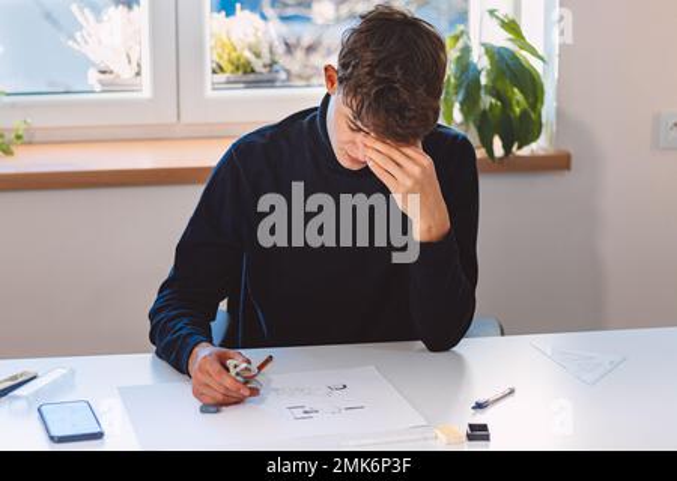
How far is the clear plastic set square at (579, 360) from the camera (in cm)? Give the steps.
Opposite edges: (532, 346), (626, 358)
True size across the line of sight ≈ 14.3 cm
Size in the image = sqrt((626 - 532)^2 + (358 - 346)^2) = 95 px
Focal length ≈ 1180 px
Depth = focal length * true size / size in the image = 1180 * 14.3 / 95 = 177.6 cm
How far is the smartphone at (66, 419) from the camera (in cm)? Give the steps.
Opposite edges: (42, 424), (98, 419)
True size across the line of sight ≈ 7.1 cm
Size in the image = sqrt((98 - 42)^2 + (424 - 419)^2) = 56 px
Depth = focal length * true size / size in the image = 1180 * 7.1 / 56 = 149.6 cm
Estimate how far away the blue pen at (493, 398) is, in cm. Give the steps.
Opposite edges: (471, 408), (515, 390)
True size across the line of sight ≈ 6.5 cm
Size in the image = sqrt((515 - 471)^2 + (408 - 390)^2) = 48 px
Depth = focal length * true size / size in the image = 1180 * 6.5 / 48 = 159.8 cm
